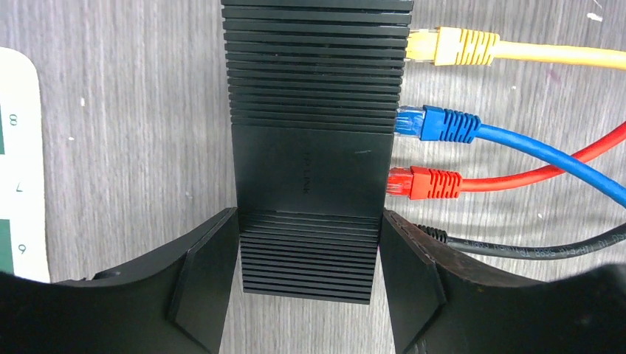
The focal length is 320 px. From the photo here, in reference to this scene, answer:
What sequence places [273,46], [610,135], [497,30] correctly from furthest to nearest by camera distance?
[497,30] > [610,135] > [273,46]

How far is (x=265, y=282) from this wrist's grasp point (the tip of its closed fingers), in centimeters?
3.9

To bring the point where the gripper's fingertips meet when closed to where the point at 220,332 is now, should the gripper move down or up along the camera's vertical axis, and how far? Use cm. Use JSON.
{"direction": "down", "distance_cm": 4.0}

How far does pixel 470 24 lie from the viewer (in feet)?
0.56

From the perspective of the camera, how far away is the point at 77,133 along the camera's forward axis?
0.18 m

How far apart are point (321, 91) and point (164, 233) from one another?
13.0 centimetres

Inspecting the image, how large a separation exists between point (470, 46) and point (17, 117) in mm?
227

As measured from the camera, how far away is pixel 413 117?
0.13 meters

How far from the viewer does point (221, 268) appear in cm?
12.0

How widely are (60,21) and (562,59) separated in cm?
23.4

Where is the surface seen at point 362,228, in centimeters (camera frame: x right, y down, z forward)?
(2.2, 2.2, 13.9)

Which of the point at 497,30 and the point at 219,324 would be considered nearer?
the point at 219,324

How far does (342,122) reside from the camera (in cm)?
12.1

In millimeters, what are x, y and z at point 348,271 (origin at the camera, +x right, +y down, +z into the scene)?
(17, 44, 148)

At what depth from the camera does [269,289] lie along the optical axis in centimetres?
15.8

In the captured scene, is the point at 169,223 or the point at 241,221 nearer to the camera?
the point at 241,221

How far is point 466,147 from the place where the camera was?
0.591 feet

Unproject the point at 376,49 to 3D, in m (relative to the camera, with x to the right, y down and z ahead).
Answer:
(0.022, -0.044, 0.109)

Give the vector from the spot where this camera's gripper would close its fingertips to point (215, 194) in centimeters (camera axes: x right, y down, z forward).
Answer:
(-5.2, -0.9, 3.3)

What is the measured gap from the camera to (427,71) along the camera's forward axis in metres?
0.17

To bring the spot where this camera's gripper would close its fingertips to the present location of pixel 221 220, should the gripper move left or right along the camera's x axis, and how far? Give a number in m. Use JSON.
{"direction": "left", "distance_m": 0.033}

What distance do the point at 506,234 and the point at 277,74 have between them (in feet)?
0.54

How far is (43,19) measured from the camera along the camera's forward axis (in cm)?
16.7

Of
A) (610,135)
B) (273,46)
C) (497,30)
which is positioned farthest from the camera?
(497,30)

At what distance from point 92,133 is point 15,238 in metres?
0.08

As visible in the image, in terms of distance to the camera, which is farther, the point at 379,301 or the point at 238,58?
the point at 379,301
